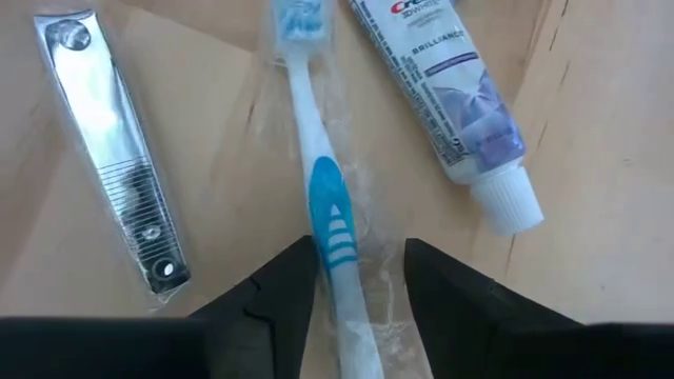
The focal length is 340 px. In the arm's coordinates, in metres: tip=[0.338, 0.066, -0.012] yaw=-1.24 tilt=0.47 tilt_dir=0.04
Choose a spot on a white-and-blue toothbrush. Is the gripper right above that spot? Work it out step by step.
White-and-blue toothbrush: at (323, 200)
Going straight down, the gripper lands at: (366, 249)
Error right in the picture ≈ -0.015 m
Error up in the picture ≈ 0.015 m
Picture right, in the arm's axes = (cos(yaw), sin(yaw)) = (cos(-1.24), sin(-1.24)) = (0.325, -0.946)
Picture up, in the arm's axes = (-sin(yaw), cos(yaw)) = (0.946, 0.325)
Move = error right × picture right + error up × picture up = -0.015 × (0.325, -0.946) + 0.015 × (0.946, 0.325) = (0.009, 0.019) m
Target = tip + move = (0.338, 0.066) + (0.009, 0.019) = (0.347, 0.085) m
Length of the move = √(0.009² + 0.019²) = 0.021 m
Lined up (within 0.02 m)? 0.021 ≥ 0.02, so no
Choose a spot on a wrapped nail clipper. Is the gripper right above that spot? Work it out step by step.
Wrapped nail clipper: at (111, 158)
Going straight down, the gripper lands at: (366, 249)
Error right in the picture ≈ -0.072 m
Error up in the picture ≈ 0.025 m
Picture right, in the arm's axes = (cos(yaw), sin(yaw)) = (cos(-1.24), sin(-1.24)) = (0.325, -0.946)
Picture up, in the arm's axes = (-sin(yaw), cos(yaw)) = (0.946, 0.325)
Move = error right × picture right + error up × picture up = -0.072 × (0.325, -0.946) + 0.025 × (0.946, 0.325) = (0.000, 0.076) m
Target = tip + move = (0.338, 0.066) + (0.000, 0.076) = (0.338, 0.142) m
Length of the move = √(0.000² + 0.076²) = 0.076 m
Lined up (within 0.02 m)? 0.076 ≥ 0.02, so no
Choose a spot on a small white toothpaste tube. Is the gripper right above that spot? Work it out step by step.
Small white toothpaste tube: at (453, 95)
Going straight down, the gripper lands at: (366, 249)
Error right in the picture ≈ 0.022 m
Error up in the picture ≈ 0.046 m
Picture right, in the arm's axes = (cos(yaw), sin(yaw)) = (cos(-1.24), sin(-1.24)) = (0.325, -0.946)
Picture up, in the arm's axes = (-sin(yaw), cos(yaw)) = (0.946, 0.325)
Move = error right × picture right + error up × picture up = 0.022 × (0.325, -0.946) + 0.046 × (0.946, 0.325) = (0.051, -0.006) m
Target = tip + move = (0.338, 0.066) + (0.051, -0.006) = (0.389, 0.060) m
Length of the move = √(0.051² + (-0.006)²) = 0.051 m
Lined up (within 0.02 m)? 0.051 ≥ 0.02, so no
